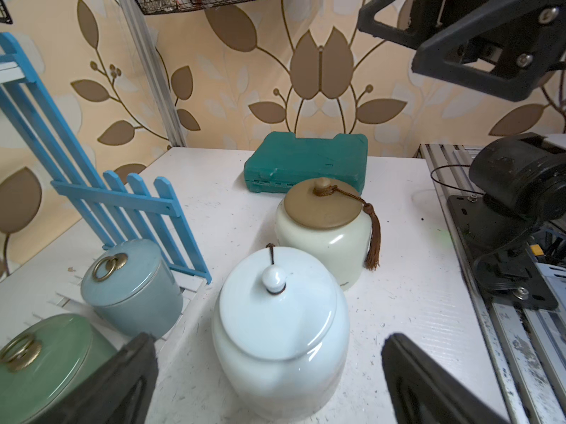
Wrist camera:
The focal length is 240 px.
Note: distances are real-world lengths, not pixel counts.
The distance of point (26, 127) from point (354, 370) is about 459 millimeters.
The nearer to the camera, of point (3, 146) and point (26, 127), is point (26, 127).
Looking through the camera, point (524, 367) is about 249 millimeters away.
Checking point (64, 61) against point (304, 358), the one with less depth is point (304, 358).
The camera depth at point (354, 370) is 255 millimeters.
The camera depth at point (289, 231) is 289 millimeters.
